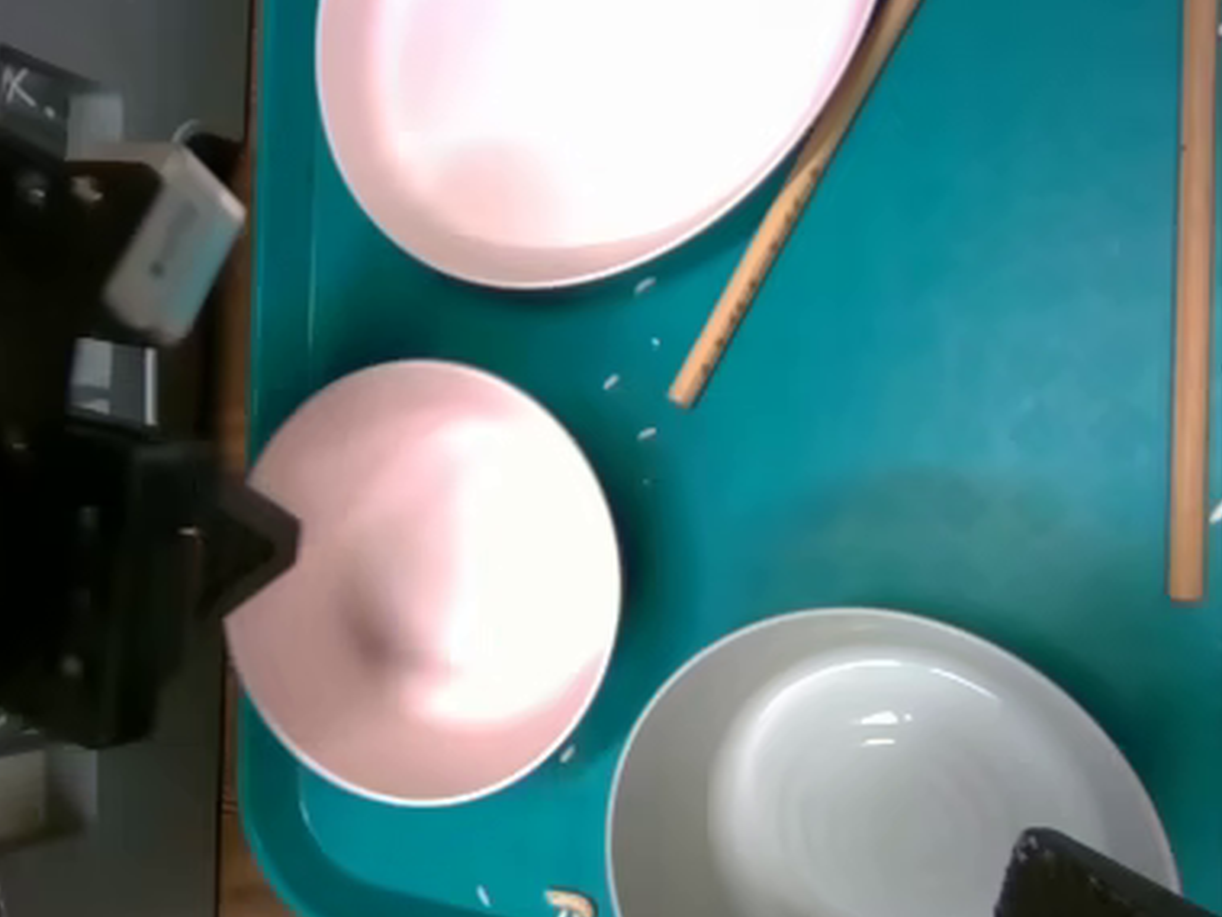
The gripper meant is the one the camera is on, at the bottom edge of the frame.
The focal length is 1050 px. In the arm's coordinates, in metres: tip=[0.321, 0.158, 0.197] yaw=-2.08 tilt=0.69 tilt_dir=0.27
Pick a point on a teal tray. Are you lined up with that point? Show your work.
Teal tray: pixel (911, 461)
Going straight down, the gripper lands at: (877, 671)
Error right in the image ≈ 0.007 m
Error up in the image ≈ 0.053 m
Image right, in the arm's axes = (cos(yaw), sin(yaw)) = (cos(-2.08), sin(-2.08)) = (-0.487, -0.873)
Image up, in the arm's axes = (-sin(yaw), cos(yaw)) = (0.873, -0.487)
Move = error right × image right + error up × image up = 0.007 × (-0.487, -0.873) + 0.053 × (0.873, -0.487) = (0.043, -0.032) m
Target = tip + move = (0.321, 0.158) + (0.043, -0.032) = (0.364, 0.126) m
Length of the move = √(0.043² + (-0.032)²) = 0.054 m
Lined up (within 0.02 m)? 0.054 ≥ 0.02, so no
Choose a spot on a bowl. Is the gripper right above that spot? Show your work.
Bowl: pixel (857, 748)
Going straight down, the gripper lands at: (877, 671)
Error right in the image ≈ -0.007 m
Error up in the image ≈ -0.021 m
Image right, in the arm's axes = (cos(yaw), sin(yaw)) = (cos(-2.08), sin(-2.08)) = (-0.487, -0.873)
Image up, in the arm's axes = (-sin(yaw), cos(yaw)) = (0.873, -0.487)
Move = error right × image right + error up × image up = -0.007 × (-0.487, -0.873) + (-0.021) × (0.873, -0.487) = (-0.015, 0.016) m
Target = tip + move = (0.321, 0.158) + (-0.015, 0.016) = (0.306, 0.174) m
Length of the move = √((-0.015)² + 0.016²) = 0.022 m
Lined up (within 0.02 m)? 0.022 ≥ 0.02, so no
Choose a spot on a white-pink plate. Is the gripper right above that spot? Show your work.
White-pink plate: pixel (419, 648)
Going straight down, the gripper lands at: (877, 671)
Error right in the image ≈ -0.145 m
Error up in the image ≈ -0.003 m
Image right, in the arm's axes = (cos(yaw), sin(yaw)) = (cos(-2.08), sin(-2.08)) = (-0.487, -0.873)
Image up, in the arm's axes = (-sin(yaw), cos(yaw)) = (0.873, -0.487)
Move = error right × image right + error up × image up = -0.145 × (-0.487, -0.873) + (-0.003) × (0.873, -0.487) = (0.068, 0.128) m
Target = tip + move = (0.321, 0.158) + (0.068, 0.128) = (0.389, 0.286) m
Length of the move = √(0.068² + 0.128²) = 0.145 m
Lined up (within 0.02 m)? 0.145 ≥ 0.02, so no
